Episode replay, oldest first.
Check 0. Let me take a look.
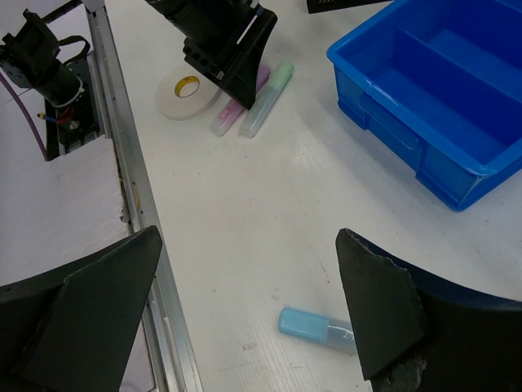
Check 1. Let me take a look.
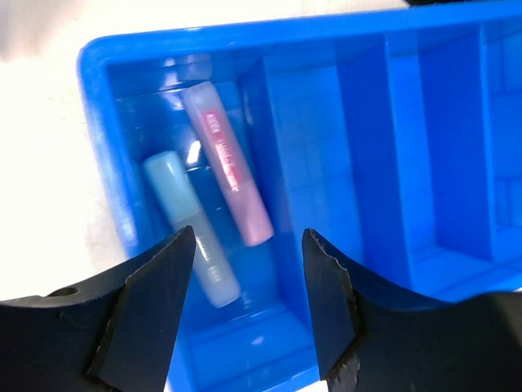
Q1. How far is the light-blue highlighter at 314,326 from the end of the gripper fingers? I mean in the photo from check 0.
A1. ~0.176 m

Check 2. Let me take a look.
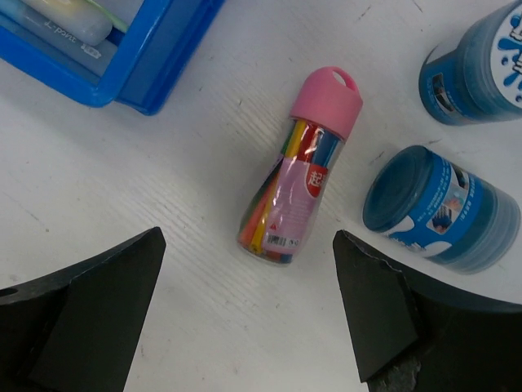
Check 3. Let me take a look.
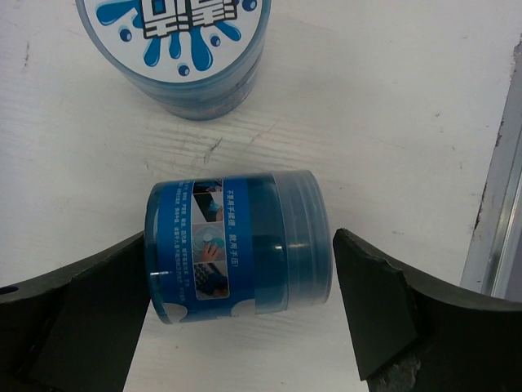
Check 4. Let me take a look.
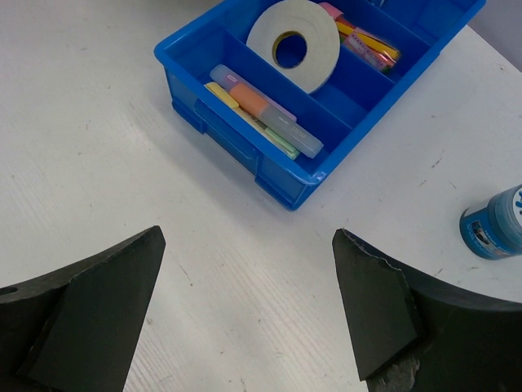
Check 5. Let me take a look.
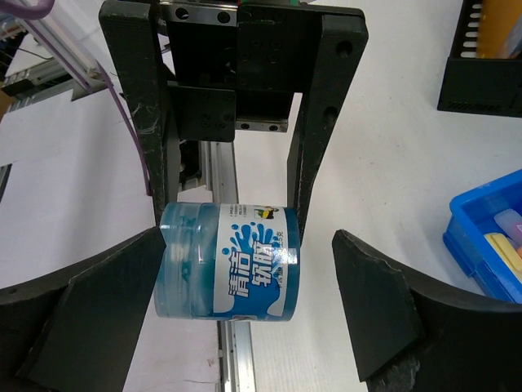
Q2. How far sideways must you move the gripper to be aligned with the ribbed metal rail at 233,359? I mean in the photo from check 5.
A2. 0.028 m left

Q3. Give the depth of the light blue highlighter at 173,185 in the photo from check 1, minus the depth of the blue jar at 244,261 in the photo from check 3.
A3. 0.084 m

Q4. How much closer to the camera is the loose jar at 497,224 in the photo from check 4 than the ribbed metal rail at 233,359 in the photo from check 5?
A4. 0.073 m

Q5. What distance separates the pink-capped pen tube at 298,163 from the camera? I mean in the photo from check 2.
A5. ~0.201 m

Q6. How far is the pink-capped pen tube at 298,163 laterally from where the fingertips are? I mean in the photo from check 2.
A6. 0.029 m right

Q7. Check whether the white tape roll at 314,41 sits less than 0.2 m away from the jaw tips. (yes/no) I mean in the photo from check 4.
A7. No

